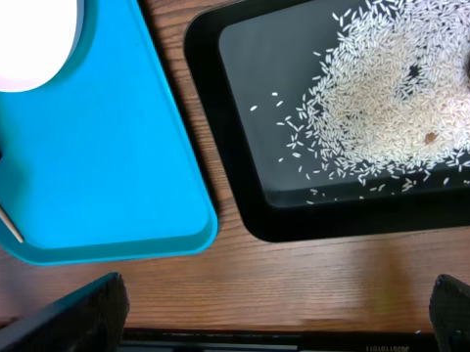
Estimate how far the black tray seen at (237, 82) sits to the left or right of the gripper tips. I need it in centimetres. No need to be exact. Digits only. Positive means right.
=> -3
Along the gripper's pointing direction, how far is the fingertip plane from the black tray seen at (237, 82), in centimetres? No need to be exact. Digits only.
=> 19
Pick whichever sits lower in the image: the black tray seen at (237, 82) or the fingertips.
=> the fingertips
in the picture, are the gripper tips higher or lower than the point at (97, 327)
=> higher
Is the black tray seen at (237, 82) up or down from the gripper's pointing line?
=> up
